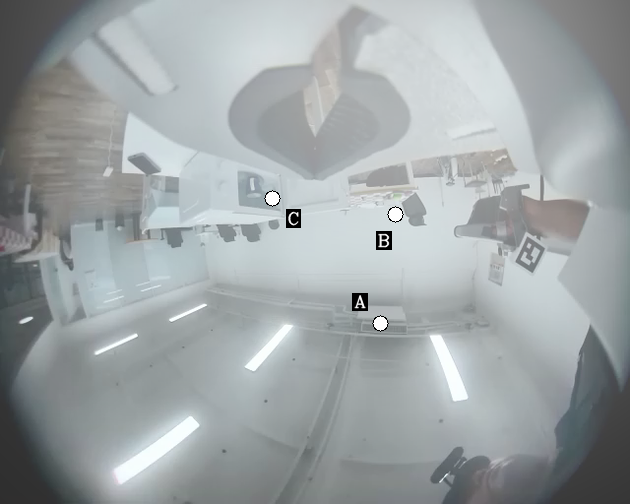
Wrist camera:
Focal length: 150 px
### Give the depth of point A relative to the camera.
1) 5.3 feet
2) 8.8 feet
2

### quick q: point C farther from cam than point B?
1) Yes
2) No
2

